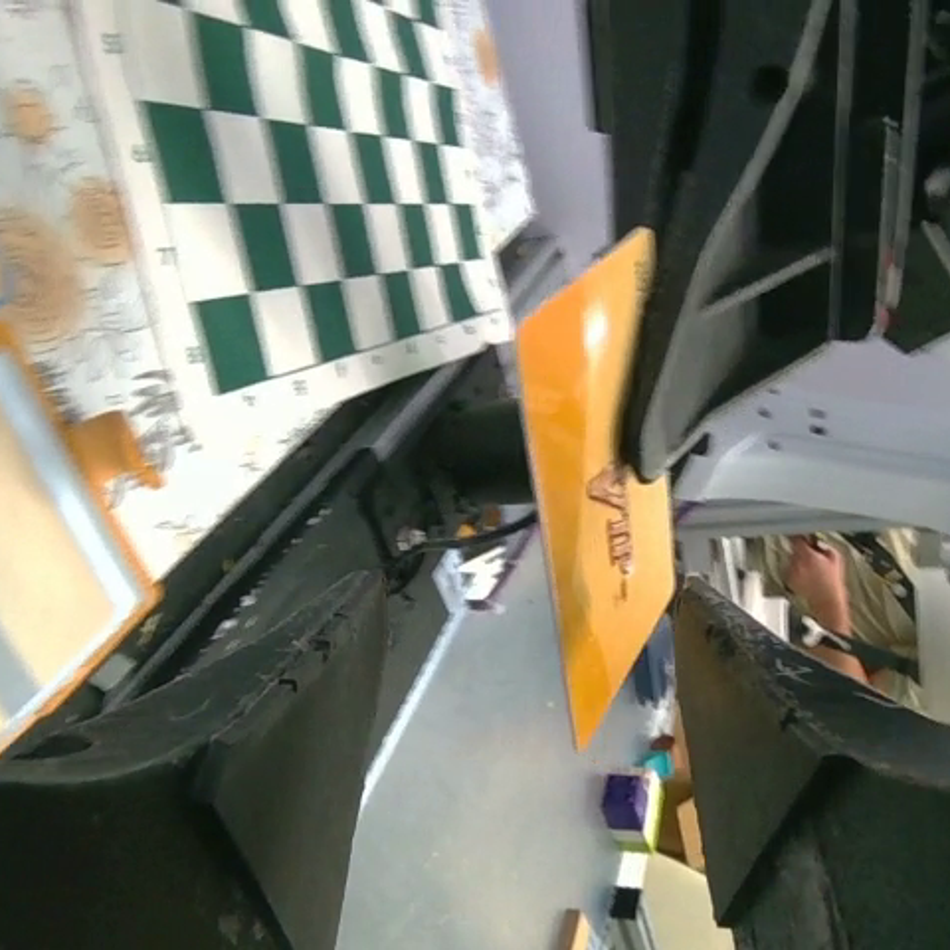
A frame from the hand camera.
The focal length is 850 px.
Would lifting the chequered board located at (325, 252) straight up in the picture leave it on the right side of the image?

no

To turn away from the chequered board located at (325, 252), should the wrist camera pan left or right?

right

